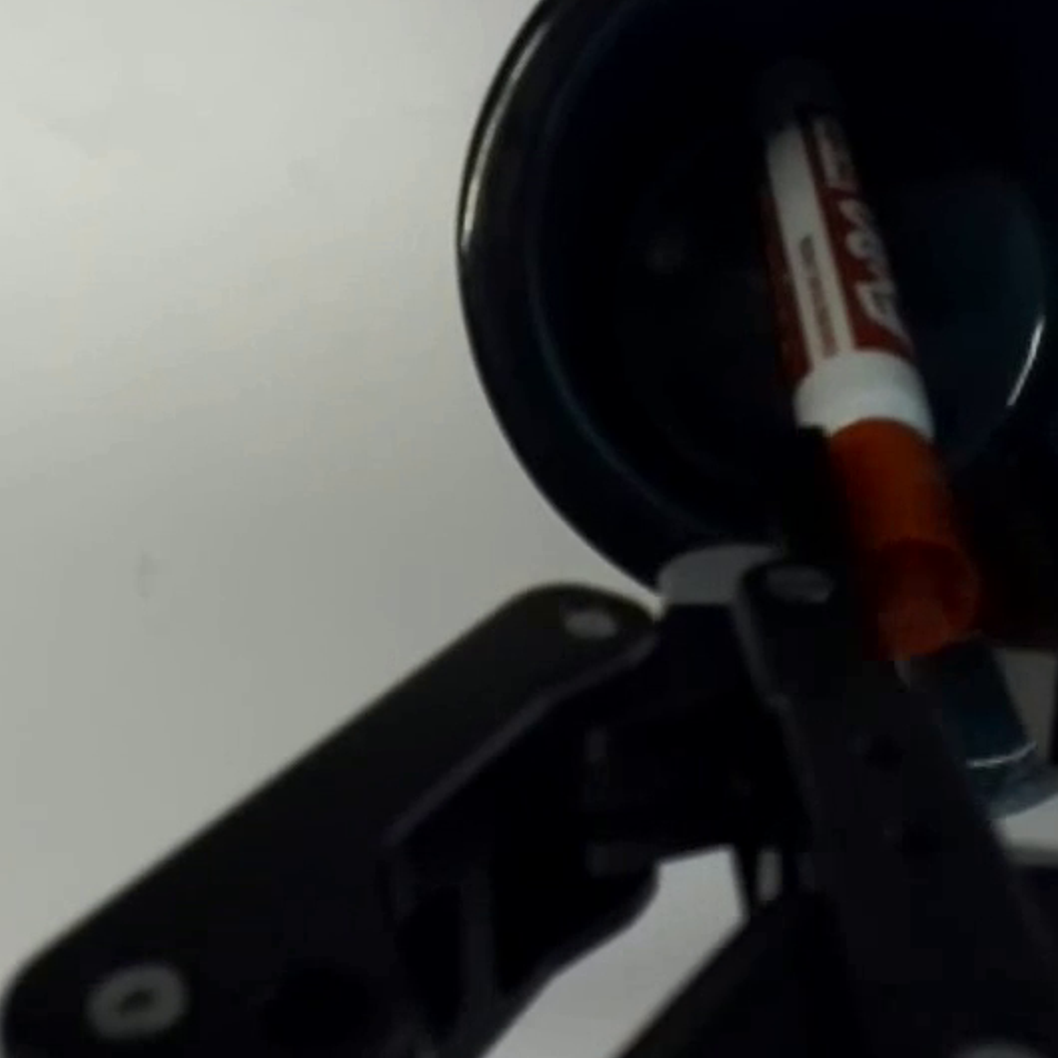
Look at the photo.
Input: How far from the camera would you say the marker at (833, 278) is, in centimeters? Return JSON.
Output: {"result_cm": 19.5}
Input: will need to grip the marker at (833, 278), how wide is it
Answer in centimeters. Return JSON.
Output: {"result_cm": 1.6}
